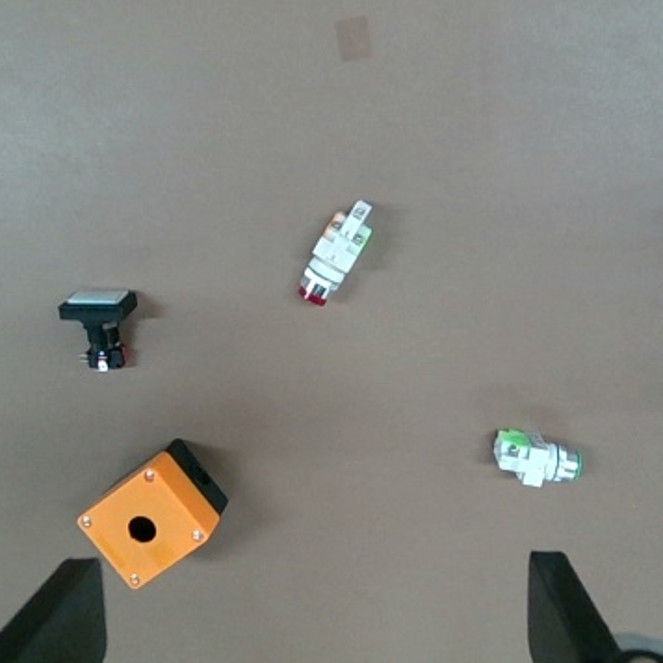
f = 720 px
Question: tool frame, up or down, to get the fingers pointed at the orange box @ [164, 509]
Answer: down

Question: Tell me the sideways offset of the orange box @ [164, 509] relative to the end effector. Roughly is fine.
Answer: left: 14 cm

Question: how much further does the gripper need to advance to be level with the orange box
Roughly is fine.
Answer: 36 cm

